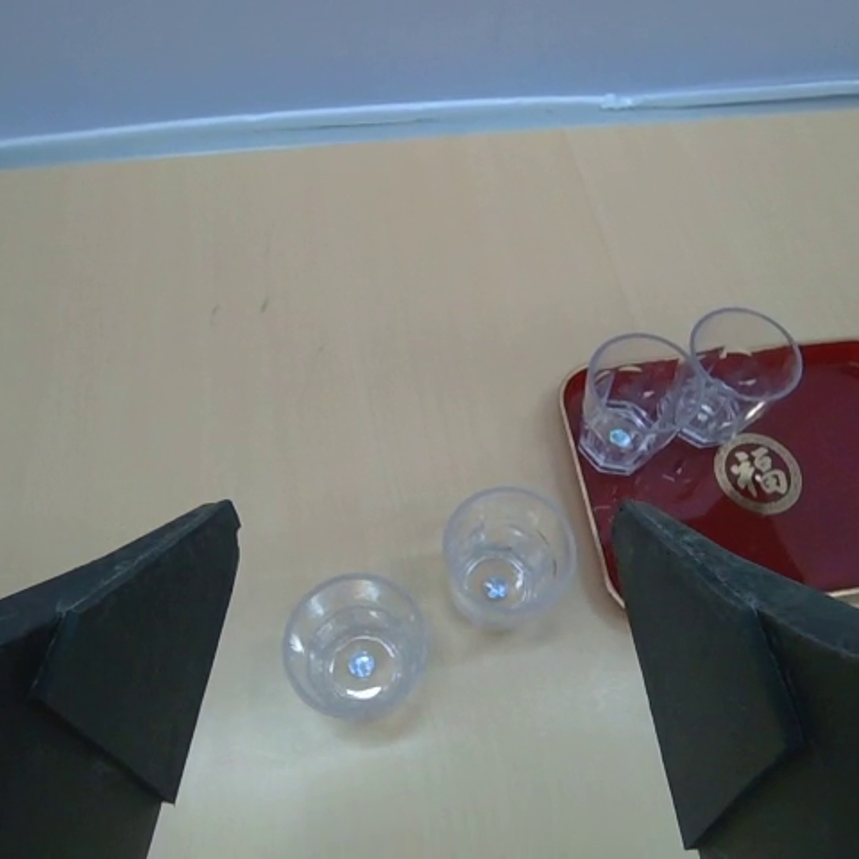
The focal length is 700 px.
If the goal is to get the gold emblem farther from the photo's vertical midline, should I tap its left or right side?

left

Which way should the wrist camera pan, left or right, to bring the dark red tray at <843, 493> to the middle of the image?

right

